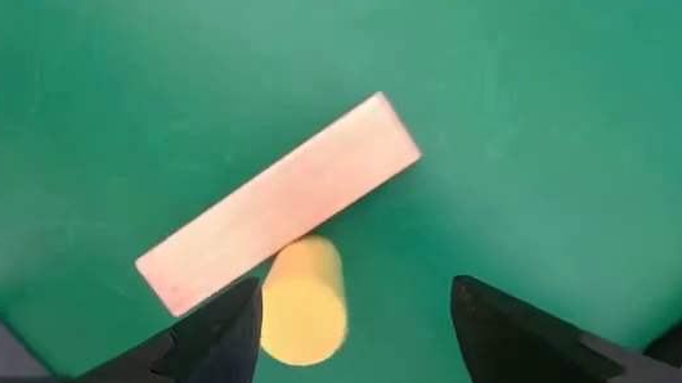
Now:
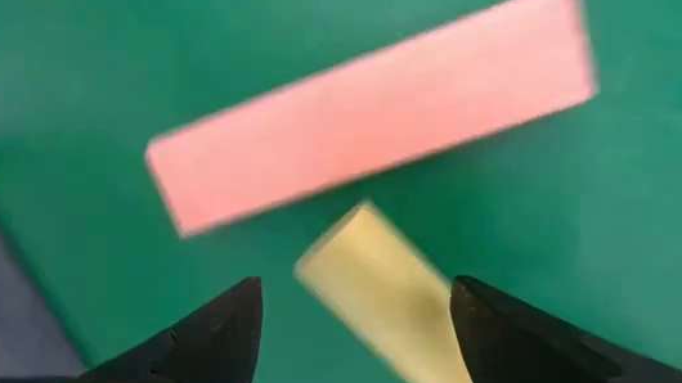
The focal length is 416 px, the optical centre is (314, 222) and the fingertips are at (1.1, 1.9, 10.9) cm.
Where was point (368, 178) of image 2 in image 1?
[300, 240]
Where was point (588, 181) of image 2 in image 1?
[442, 209]
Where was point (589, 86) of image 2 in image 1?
[415, 152]
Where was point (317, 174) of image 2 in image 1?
[260, 251]
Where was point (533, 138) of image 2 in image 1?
[396, 189]
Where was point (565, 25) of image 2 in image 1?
[387, 119]
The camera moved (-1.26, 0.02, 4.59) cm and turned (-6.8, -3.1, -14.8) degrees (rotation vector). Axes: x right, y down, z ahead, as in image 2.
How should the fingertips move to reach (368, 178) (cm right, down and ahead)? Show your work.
Same point in image 1: (300, 240)
Lens distortion: small
Corrected for the turn = (300, 240) rotated by (6.8, 3.1, 14.8) degrees = (325, 190)
Shift in x = 325 - 368 = -43 px
Pixels from centre = 325 - 314 = 11 px
Depth = (focal length * move right - pixels from centre * move ahead) / shift = (416 * (-1.26) - 11 * 4.59) / (-43) = (-524.16 - 50.49) / (-43) = -574.65 / (-43) = 13.4 cm
Right of the camera = (x - centre x) * depth / focal length = (368 - 314) * 13.4 / 416 = 1.7 cm
Down from the camera = (y - centre y) * depth / focal length = (178 - 222) * 13.4 / 416 = -1.4 cm
From the fingertips = (right, down, depth) - fingertips = (1.7, -1.4, 13.4) - (1.1, 1.9, 10.9) = (0.6, -3.3, 2.5) cm
Between the fingers? no
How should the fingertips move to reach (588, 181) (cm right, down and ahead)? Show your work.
Same point in image 1: (442, 209)
Lens distortion: small
Corrected for the turn = (442, 209) rotated by (6.8, 3.1, 14.8) degrees = (473, 196)
Shift in x = 473 - 588 = -115 px
Pixels from centre = 473 - 314 = 159 px
Depth = (focal length * move right - pixels from centre * move ahead) / shift = (416 * (-1.26) - 159 * 4.59) / (-115) = (-524.16 - 729.81) / (-115) = -1253.97 / (-115) = 10.9 cm
Right of the camera = (x - centre x) * depth / focal length = (588 - 314) * 10.9 / 416 = 7.2 cm
Down from the camera = (y - centre y) * depth / focal length = (181 - 222) * 10.9 / 416 = -1.1 cm
From the fingertips = (right, down, depth) - fingertips = (7.2, -1.1, 10.9) - (1.1, 1.9, 10.9) = (6.1, -3.0, 0.0) cm
Between the fingers? no
